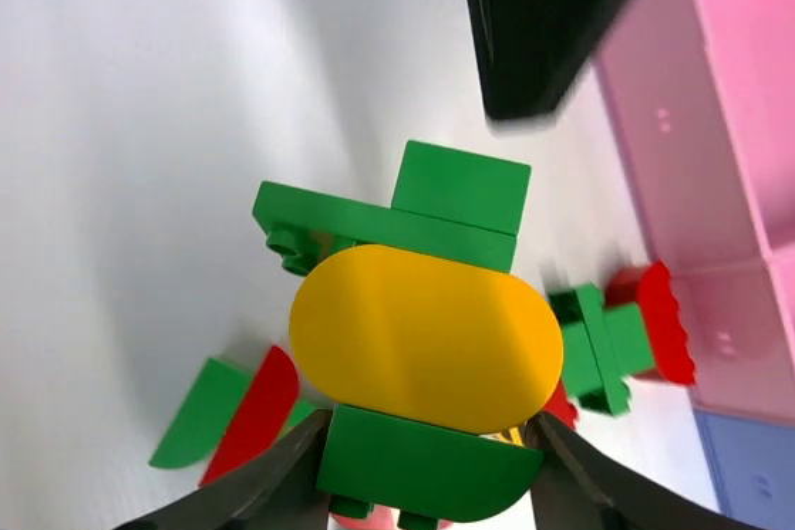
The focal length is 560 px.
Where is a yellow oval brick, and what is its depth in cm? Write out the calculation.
Location: (425, 338)
Endpoints: (291, 308), (559, 369)
Size in pixels = √((559 − 291)² + (369 − 308)²) = 275 px
Physical size ≈ 6.1 cm
Distance from the camera = focal length × physical size ÷ size in pixels = 560 × 6.1 ÷ 275 = 12.4 cm
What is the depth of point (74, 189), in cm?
23.3
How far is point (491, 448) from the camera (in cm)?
12.0
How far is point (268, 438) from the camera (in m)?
0.222
